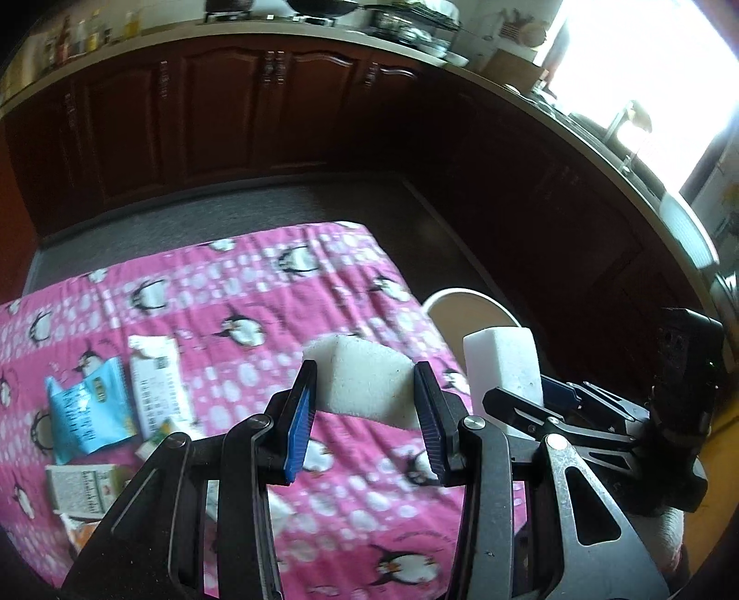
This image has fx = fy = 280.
Estimate how far from the lens the white foam block at <358, 365> is. Use cm. Answer: 11.4 centimetres
how far past the white wrapper at <157, 388> is pixel <563, 342>, depth-wise
Use cm. Answer: 75.6 centimetres
How far does the camera sit from pixel <387, 61>? Use cm. Answer: 90.6 centimetres
closest to cam between the pink penguin tablecloth at <258, 296> and pixel <266, 150>? Answer: The pink penguin tablecloth at <258, 296>
Is it the case that pixel <381, 438> is closer to the camera than pixel <422, 60>? Answer: Yes
